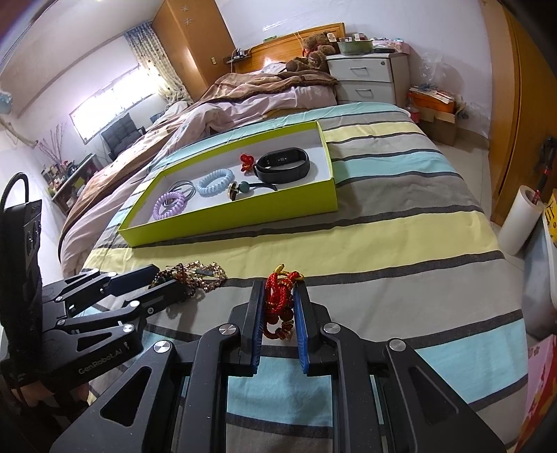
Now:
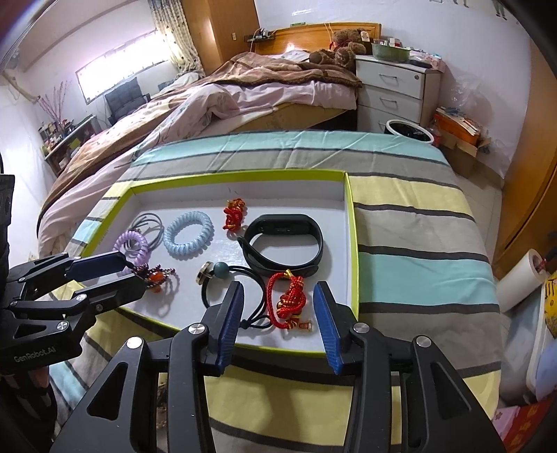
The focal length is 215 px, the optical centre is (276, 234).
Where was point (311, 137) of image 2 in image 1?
[294, 118]
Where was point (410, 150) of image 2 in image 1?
[368, 109]
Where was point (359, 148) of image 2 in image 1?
[330, 116]
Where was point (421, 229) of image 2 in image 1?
[379, 145]
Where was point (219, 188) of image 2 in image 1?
[233, 153]
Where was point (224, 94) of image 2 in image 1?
[218, 110]
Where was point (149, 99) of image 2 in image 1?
[144, 132]
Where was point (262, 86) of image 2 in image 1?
[249, 99]
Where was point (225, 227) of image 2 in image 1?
[242, 168]
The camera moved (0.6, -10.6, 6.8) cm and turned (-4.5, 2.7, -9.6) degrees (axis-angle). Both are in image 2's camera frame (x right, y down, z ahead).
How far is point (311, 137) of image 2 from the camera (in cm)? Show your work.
Same point in image 1: (294, 118)
Lens distortion: too large to triangulate
Depth ≈ 29.0 cm
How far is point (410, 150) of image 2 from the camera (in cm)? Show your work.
Same point in image 1: (368, 109)
Lens distortion: too large to triangulate
Depth ≈ 24.3 cm
